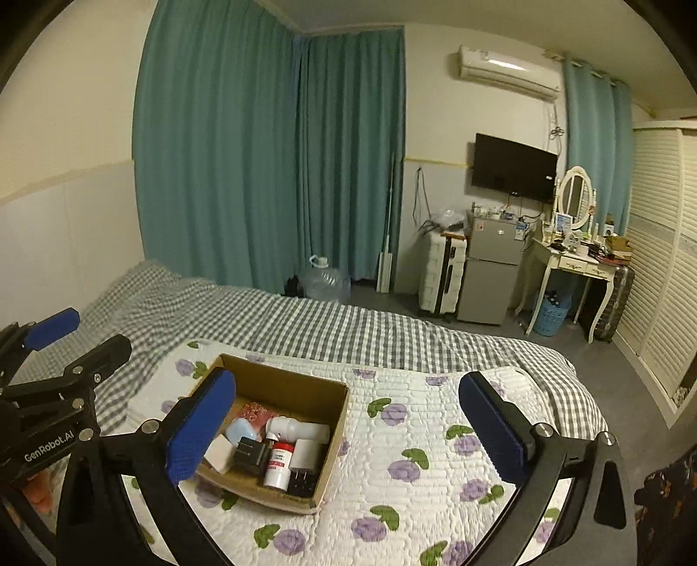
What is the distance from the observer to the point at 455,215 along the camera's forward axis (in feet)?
5.637

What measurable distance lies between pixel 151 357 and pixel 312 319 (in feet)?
1.290

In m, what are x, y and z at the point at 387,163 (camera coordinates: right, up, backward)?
(0.331, 1.078, -2.045)

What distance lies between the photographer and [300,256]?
2495mm

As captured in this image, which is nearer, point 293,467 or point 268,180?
point 293,467

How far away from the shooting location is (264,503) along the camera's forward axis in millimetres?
261

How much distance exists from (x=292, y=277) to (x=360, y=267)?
638 mm

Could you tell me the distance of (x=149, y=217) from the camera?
0.920 metres

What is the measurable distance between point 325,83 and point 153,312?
2.287 meters

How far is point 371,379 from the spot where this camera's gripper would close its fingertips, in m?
0.385

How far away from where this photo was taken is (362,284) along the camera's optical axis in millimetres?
2533

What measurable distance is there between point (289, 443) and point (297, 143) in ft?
7.619

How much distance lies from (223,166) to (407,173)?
1402mm

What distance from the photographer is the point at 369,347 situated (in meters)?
0.560

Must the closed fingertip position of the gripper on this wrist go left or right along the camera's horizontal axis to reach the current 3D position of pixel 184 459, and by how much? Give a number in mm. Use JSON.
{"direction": "left", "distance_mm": 52}

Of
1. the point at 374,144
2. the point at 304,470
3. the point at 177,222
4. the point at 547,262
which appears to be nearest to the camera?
the point at 304,470

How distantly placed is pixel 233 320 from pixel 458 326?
170.3cm

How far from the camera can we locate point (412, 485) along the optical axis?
0.314 metres

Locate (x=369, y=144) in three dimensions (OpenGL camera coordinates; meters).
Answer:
(0.179, 1.241, -2.003)

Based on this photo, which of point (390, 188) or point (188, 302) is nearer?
point (188, 302)

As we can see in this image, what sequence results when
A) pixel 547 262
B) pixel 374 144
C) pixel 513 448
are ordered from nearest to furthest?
1. pixel 513 448
2. pixel 547 262
3. pixel 374 144

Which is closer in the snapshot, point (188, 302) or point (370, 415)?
point (370, 415)

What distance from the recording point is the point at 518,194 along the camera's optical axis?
170.7 cm

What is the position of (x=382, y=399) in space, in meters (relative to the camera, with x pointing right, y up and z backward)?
(0.062, -0.194, -0.461)

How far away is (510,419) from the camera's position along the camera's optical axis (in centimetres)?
6.8

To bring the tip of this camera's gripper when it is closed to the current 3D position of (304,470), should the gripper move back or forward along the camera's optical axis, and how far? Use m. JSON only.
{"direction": "forward", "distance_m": 0.188}

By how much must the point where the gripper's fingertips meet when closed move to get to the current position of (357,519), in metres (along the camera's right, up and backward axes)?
(0.012, -0.272, -0.141)
